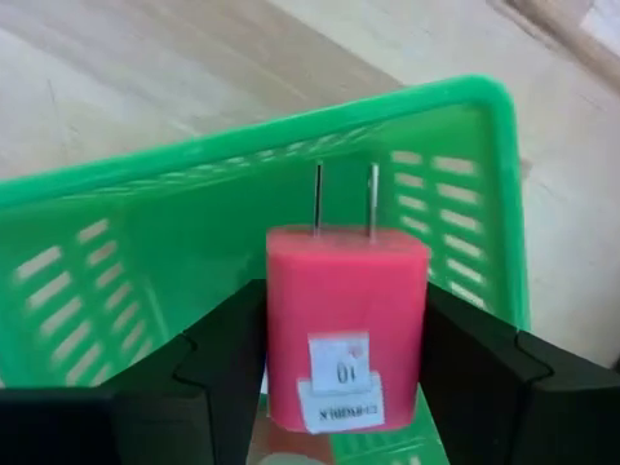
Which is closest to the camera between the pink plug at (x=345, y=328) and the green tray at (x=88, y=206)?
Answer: pink plug
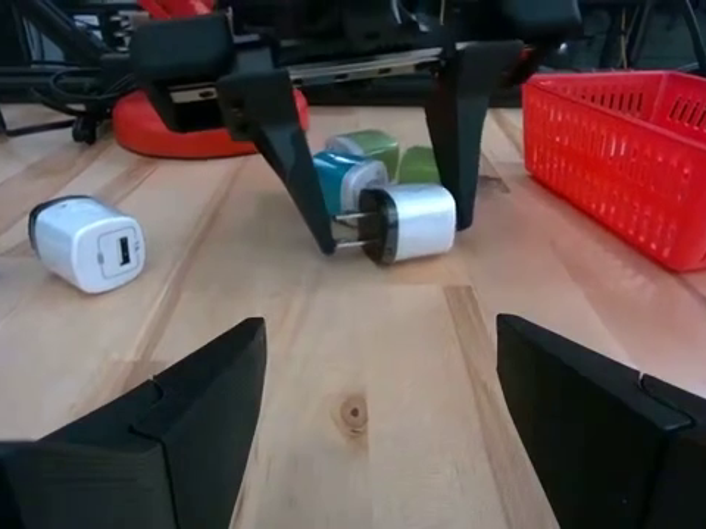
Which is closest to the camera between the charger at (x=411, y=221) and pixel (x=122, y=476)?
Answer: pixel (x=122, y=476)
